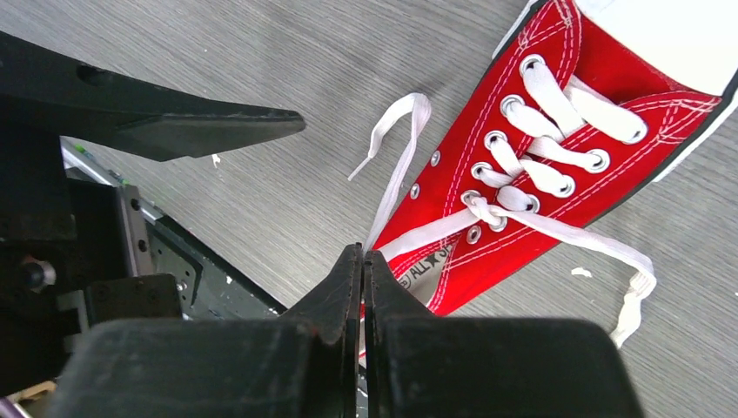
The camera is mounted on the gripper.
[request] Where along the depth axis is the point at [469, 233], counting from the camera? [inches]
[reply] 7.2
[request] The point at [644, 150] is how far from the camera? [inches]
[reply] 5.7
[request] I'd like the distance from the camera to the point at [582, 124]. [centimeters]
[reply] 15.0
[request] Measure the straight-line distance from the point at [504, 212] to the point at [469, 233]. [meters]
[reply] 0.023
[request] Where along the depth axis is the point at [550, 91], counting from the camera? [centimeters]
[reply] 14.6
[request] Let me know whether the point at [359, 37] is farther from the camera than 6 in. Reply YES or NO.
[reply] YES
